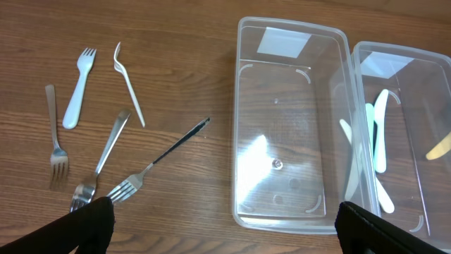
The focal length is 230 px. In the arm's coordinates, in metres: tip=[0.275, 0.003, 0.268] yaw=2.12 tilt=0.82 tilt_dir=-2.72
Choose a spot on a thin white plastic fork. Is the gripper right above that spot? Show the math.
Thin white plastic fork: at (120, 68)
Going straight down, the gripper lands at: (200, 211)
Offset right in the picture ≈ -0.157 m
Offset up in the picture ≈ 0.241 m
Picture right, in the arm's axes = (cos(yaw), sin(yaw)) = (cos(2.12), sin(2.12)) = (-0.522, 0.853)
Picture up, in the arm's axes = (-sin(yaw), cos(yaw)) = (-0.853, -0.522)
Move = offset right · picture right + offset up · picture up = -0.157 · (-0.522, 0.853) + 0.241 · (-0.853, -0.522) = (-0.124, -0.260) m
Target = tip + move = (0.275, 0.003) + (-0.124, -0.260) = (0.151, -0.257) m
Length of the move = √((-0.124)² + (-0.260)²) = 0.288 m
Lined up (within 0.02 m)? 0.288 ≥ 0.02, so no
